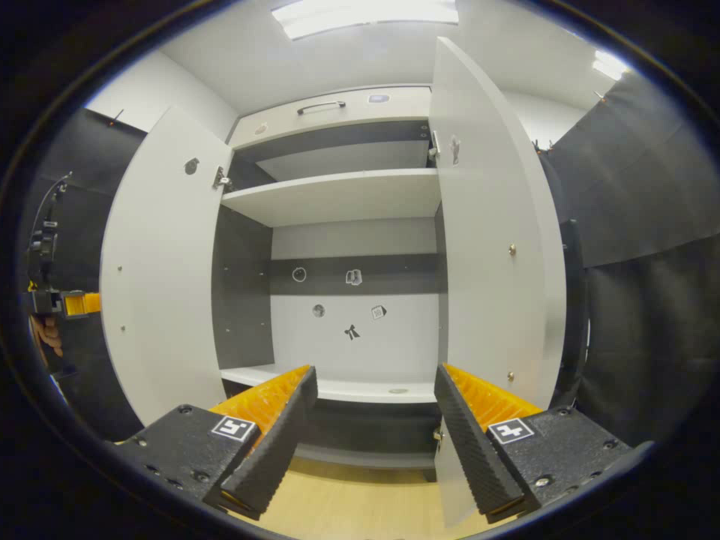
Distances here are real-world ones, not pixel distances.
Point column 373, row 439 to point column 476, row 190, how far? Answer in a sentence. Point column 373, row 439 and point column 476, row 190 sit about 0.624 m from each other.
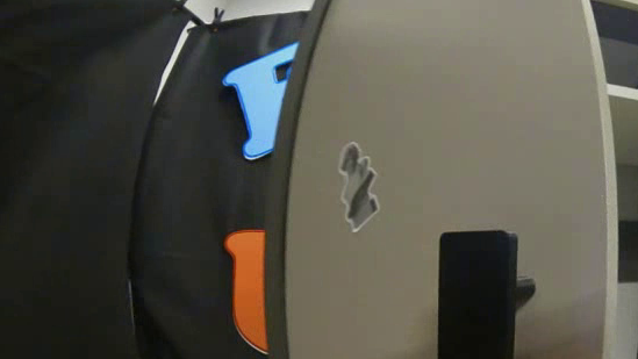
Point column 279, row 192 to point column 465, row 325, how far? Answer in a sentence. Point column 279, row 192 and point column 465, row 325 sit about 0.209 m from each other.
